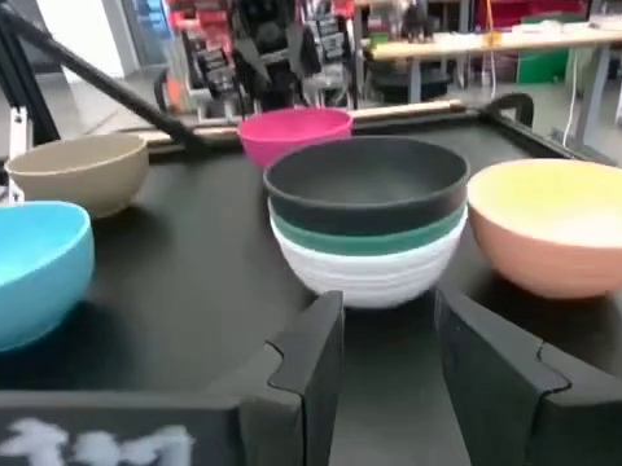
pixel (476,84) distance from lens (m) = 3.84
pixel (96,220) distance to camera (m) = 0.55
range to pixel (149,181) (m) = 0.65
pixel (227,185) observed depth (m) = 0.60
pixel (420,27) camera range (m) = 2.67
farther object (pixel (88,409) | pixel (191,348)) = pixel (191,348)
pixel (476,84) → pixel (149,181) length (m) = 3.91
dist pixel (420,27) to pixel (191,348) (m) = 2.87
